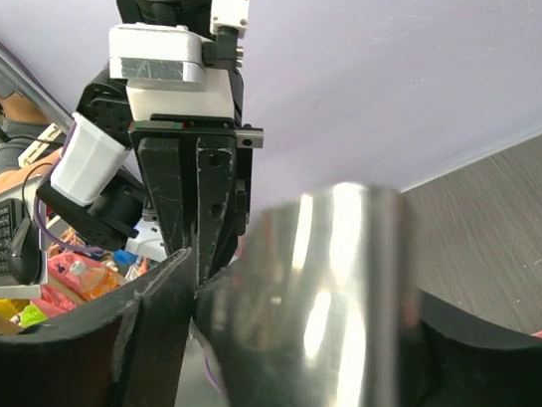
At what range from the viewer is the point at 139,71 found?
0.193 m

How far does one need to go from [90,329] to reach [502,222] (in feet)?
2.145

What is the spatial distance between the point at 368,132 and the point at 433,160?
15.7cm

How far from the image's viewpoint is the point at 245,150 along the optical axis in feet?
0.840

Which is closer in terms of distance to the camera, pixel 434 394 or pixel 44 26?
pixel 434 394

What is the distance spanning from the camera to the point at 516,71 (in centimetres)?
66.8

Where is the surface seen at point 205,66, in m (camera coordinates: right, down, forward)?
(-0.034, -0.071, 0.203)

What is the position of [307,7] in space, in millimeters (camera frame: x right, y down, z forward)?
(58, -309, 616)

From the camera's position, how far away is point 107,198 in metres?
0.500

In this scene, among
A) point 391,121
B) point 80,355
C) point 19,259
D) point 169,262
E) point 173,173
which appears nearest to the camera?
point 80,355

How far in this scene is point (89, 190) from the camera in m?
0.449

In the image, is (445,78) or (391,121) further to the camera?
(391,121)

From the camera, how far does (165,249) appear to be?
0.814 feet

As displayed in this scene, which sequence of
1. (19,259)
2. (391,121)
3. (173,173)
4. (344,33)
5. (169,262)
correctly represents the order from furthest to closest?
(391,121), (344,33), (19,259), (173,173), (169,262)

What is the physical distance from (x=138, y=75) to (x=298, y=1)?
19.62 inches

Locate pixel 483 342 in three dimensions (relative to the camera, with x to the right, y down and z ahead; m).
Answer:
(0.034, 0.023, 0.061)

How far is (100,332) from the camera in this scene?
0.071 m

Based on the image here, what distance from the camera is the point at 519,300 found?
1.642 feet

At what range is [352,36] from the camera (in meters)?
0.642

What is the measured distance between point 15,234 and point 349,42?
61.0cm

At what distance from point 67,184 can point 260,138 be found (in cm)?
30.8

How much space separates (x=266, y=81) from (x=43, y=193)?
40.5cm

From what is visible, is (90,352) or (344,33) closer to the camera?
(90,352)
